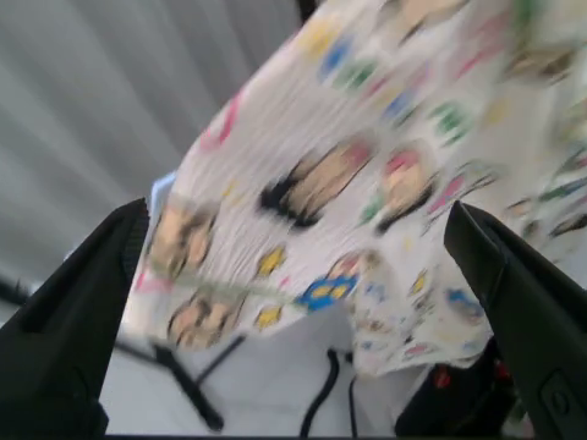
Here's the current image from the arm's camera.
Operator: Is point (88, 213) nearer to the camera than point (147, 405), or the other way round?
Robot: Point (147, 405).
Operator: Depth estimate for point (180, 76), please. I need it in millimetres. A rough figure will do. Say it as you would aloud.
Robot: One thousand two hundred sixty-five millimetres.
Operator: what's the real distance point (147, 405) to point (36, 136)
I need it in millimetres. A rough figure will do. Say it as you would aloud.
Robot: Eight hundred six millimetres.
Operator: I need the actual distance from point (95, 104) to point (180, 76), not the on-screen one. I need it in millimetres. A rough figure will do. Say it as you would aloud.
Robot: Two hundred eighty-four millimetres.
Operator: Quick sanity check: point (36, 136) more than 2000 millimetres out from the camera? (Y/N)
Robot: N.
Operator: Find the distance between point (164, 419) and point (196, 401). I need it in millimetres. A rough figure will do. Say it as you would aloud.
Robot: One hundred twelve millimetres.
